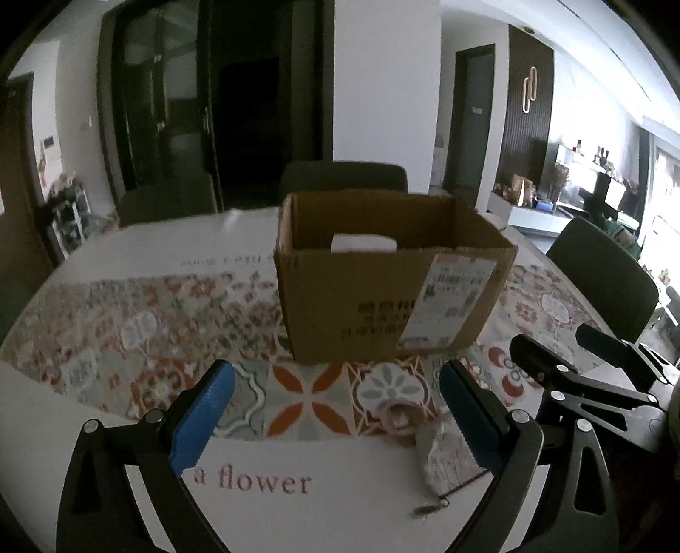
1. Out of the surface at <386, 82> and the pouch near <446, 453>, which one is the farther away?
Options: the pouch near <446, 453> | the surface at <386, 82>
the surface at <386, 82>
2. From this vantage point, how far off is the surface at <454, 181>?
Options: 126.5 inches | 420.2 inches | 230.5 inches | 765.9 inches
126.5 inches
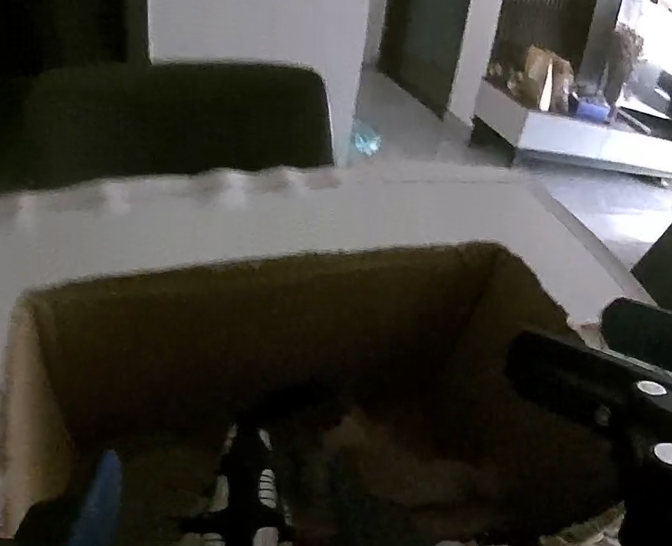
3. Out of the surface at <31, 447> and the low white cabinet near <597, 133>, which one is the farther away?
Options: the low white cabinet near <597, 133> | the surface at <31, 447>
the low white cabinet near <597, 133>
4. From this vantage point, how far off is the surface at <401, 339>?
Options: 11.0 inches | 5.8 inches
11.0 inches
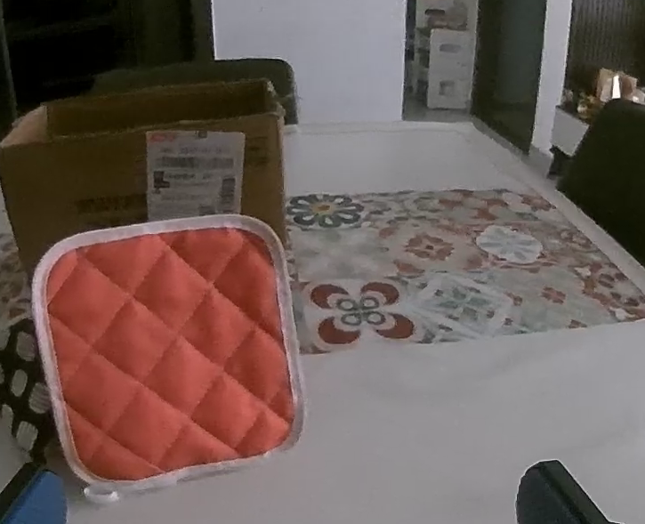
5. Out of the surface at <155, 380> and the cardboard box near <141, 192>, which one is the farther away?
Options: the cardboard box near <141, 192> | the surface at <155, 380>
the cardboard box near <141, 192>
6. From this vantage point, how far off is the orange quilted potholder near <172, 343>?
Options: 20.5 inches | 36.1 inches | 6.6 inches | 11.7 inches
11.7 inches
